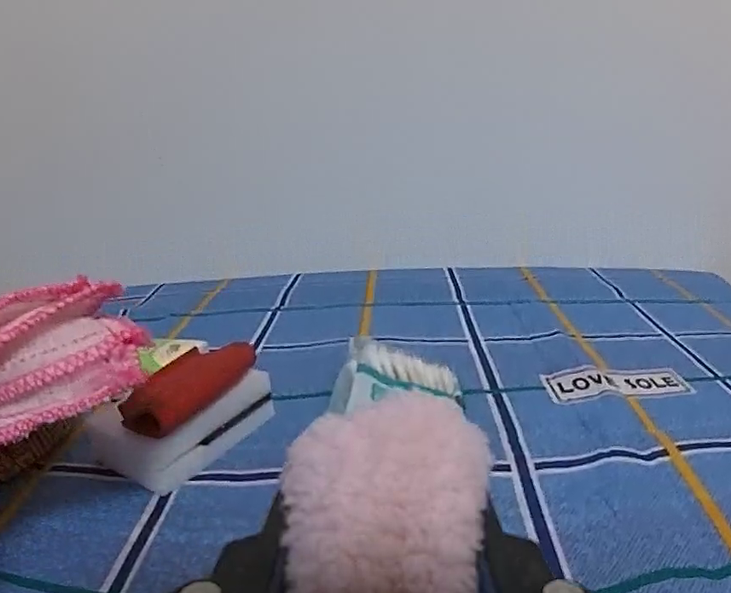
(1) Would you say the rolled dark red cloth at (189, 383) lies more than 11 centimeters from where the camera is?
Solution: yes
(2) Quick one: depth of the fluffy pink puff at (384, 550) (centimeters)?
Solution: 8.4 centimeters
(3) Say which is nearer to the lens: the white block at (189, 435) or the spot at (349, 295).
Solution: the white block at (189, 435)
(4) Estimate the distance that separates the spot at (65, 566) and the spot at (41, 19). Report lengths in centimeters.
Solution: 57.3 centimeters
